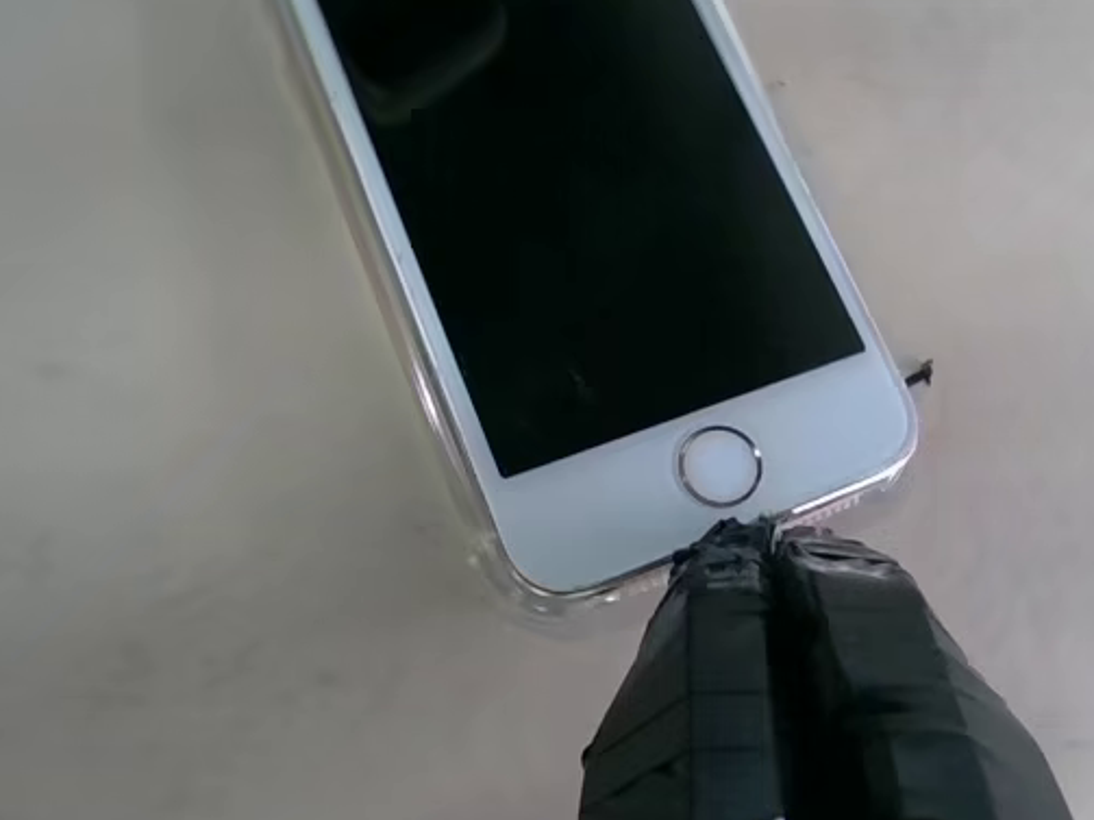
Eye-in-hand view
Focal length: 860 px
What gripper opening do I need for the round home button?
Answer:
0.011m
